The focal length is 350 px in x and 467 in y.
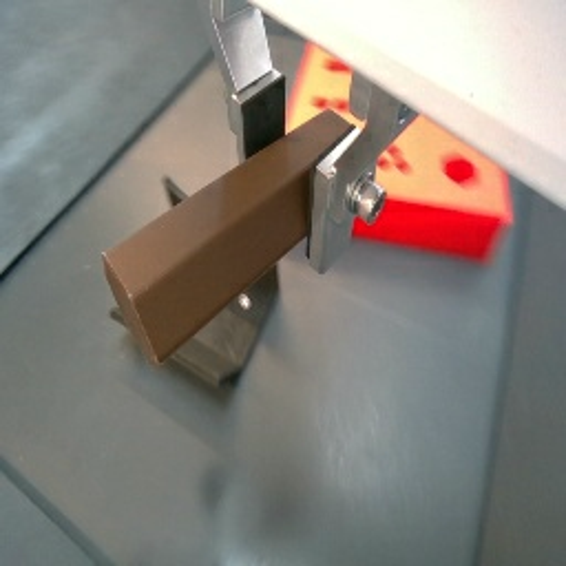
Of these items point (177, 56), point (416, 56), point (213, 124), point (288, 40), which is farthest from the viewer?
point (288, 40)

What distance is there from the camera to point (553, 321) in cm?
28.2

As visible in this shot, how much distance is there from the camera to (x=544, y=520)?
0.708ft

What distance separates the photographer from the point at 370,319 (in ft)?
1.09

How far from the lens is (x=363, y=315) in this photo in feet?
1.10

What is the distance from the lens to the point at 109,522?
0.868 feet

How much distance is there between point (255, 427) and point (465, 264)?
246mm

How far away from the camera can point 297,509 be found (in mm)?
260

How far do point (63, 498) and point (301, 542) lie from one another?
192mm

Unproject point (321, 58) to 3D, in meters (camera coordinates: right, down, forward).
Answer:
(0.061, -0.230, 0.468)

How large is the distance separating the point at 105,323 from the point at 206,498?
0.572 ft

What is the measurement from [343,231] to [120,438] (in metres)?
0.26

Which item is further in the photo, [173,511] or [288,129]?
[288,129]

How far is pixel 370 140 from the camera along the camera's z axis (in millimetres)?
105

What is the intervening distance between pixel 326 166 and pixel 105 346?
0.997ft

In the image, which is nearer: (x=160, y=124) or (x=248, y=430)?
(x=248, y=430)

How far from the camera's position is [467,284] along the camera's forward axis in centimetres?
34.3

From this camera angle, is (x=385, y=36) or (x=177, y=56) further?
(x=177, y=56)

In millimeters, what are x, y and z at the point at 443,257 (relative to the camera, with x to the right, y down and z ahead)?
(174, -20, 359)

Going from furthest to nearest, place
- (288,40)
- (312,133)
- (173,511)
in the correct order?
(288,40)
(173,511)
(312,133)

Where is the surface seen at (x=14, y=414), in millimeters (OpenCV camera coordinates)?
(-239, 90, 311)

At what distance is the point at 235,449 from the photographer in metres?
0.28

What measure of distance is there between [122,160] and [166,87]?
122 millimetres
